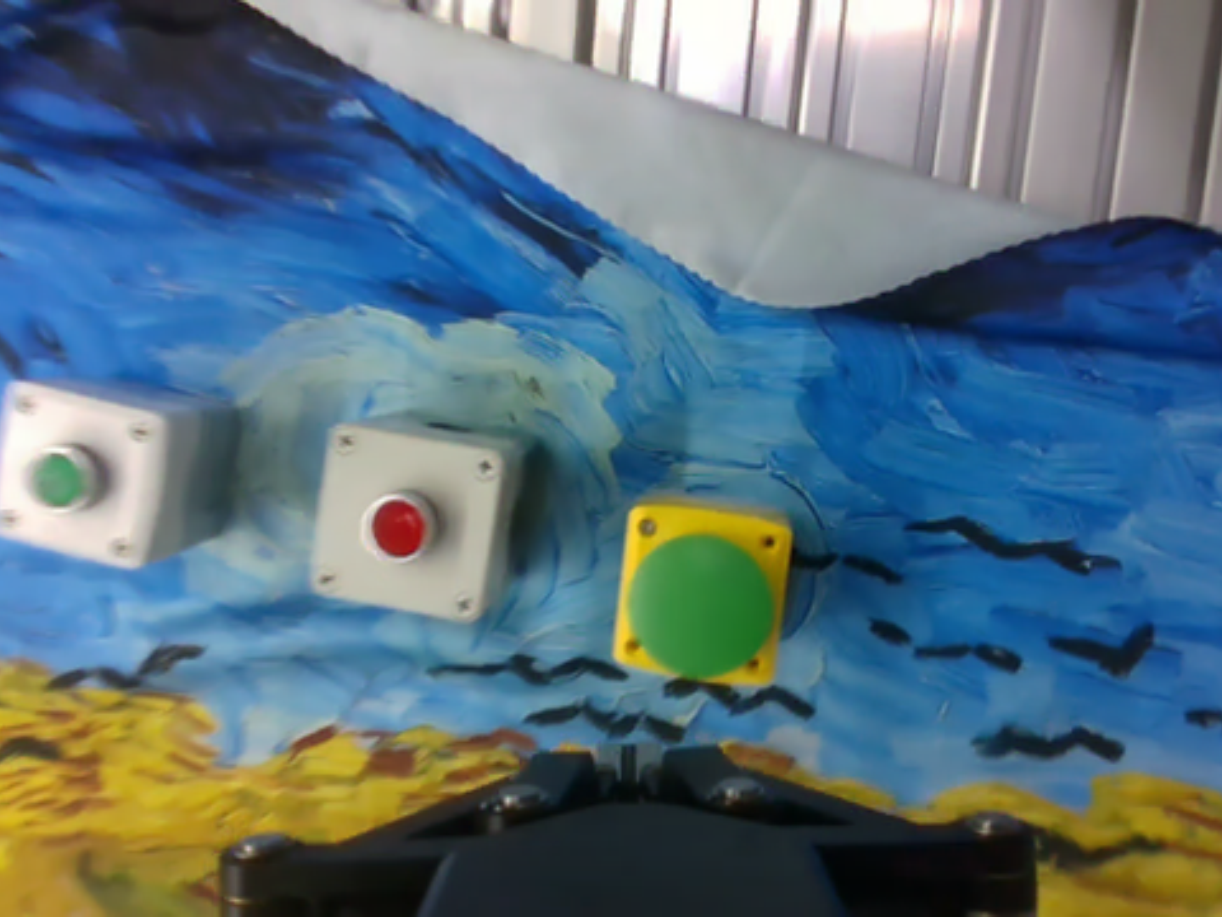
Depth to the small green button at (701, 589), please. Around 46.4 cm.
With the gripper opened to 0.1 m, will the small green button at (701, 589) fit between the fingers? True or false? True.
